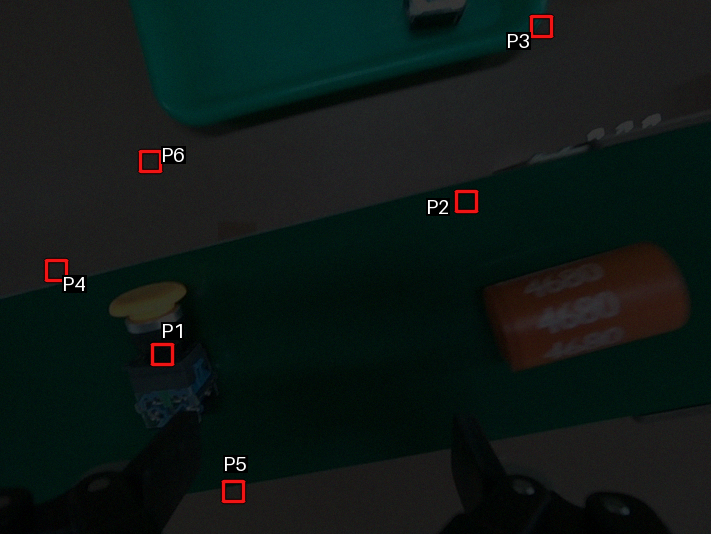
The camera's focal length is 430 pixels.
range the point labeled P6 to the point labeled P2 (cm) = 22.9
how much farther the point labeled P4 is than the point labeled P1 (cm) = 9.6
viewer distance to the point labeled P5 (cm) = 34.9
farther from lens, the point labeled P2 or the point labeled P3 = point labeled P3
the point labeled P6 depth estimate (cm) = 31.2
